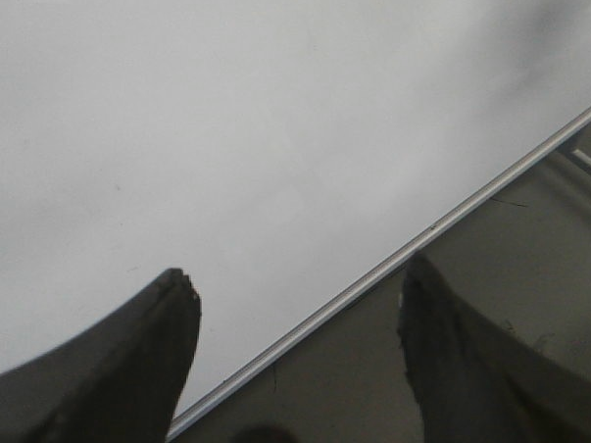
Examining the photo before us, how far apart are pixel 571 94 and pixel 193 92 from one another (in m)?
0.421

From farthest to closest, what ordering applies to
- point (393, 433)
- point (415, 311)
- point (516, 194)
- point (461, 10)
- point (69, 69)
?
point (516, 194) → point (393, 433) → point (461, 10) → point (69, 69) → point (415, 311)

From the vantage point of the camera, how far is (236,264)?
16.90 inches

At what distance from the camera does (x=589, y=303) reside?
1111mm

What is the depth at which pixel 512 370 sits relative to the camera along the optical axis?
0.076m

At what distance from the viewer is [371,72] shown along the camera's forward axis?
0.413 meters

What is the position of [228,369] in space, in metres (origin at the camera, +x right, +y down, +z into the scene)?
(-0.063, 0.141, 0.469)

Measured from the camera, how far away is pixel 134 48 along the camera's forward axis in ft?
1.074

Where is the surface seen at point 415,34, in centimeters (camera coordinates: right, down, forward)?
(10.6, -16.5, 41.7)

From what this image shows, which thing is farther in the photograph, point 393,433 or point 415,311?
point 393,433

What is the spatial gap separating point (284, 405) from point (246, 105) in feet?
2.960

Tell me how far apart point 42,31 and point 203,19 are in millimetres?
104

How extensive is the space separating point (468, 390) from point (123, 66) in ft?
1.036

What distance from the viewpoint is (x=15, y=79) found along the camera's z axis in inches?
11.98

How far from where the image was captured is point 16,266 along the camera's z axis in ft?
1.145

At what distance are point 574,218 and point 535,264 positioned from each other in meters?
0.171

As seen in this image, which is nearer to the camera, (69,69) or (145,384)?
(145,384)

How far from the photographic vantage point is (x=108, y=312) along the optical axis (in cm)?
39.4

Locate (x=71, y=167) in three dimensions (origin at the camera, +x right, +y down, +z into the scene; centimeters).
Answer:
(-15.7, -3.8, 33.8)

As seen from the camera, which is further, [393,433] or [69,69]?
[393,433]

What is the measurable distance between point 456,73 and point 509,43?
0.219ft

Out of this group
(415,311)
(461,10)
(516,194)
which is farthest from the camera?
(516,194)

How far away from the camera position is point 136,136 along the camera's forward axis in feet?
1.149
